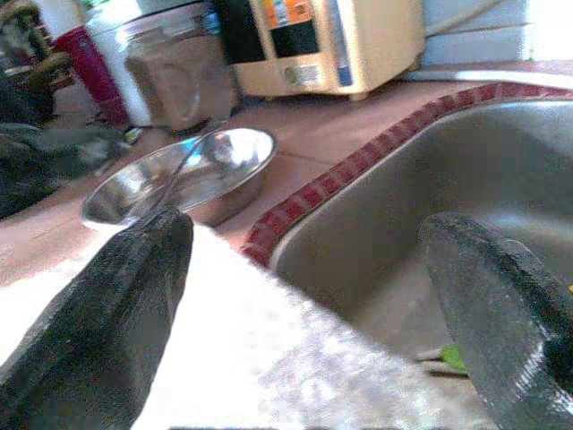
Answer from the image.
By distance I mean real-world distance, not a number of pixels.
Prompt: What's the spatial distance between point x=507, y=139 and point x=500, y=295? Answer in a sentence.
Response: In the real scene, point x=507, y=139 and point x=500, y=295 are separated by 13.7 inches, point to point.

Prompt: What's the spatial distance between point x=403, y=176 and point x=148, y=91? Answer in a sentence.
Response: In the real scene, point x=403, y=176 and point x=148, y=91 are separated by 13.9 inches, point to point.

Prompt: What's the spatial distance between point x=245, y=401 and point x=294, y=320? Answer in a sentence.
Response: In the real scene, point x=245, y=401 and point x=294, y=320 are separated by 1.3 inches, point to point.

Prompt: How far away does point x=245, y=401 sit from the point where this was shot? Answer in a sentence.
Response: Looking through the camera, point x=245, y=401 is about 4.5 inches away.

